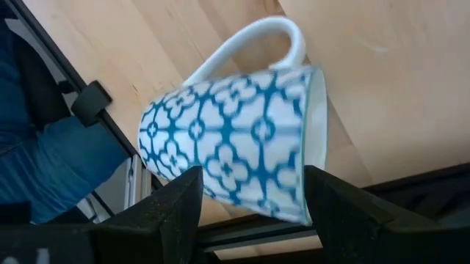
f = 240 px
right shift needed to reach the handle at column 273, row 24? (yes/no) yes
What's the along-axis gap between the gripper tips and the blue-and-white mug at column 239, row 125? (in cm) The blue-and-white mug at column 239, row 125 is 0.8 cm ahead.
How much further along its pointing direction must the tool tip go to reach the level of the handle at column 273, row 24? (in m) Something like 0.061 m.
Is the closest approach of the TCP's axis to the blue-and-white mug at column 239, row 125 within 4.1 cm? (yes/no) yes
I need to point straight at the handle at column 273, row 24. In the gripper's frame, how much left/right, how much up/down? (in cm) Go 1.4 cm right and 6.7 cm up.
